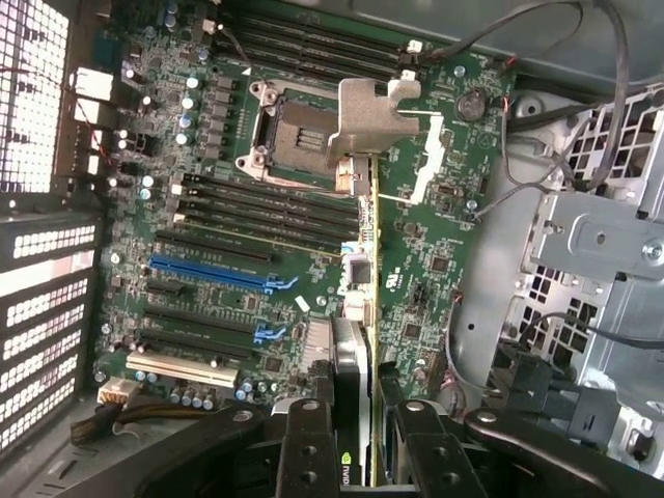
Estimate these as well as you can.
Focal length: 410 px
Can the camera see the green motherboard right now?
yes

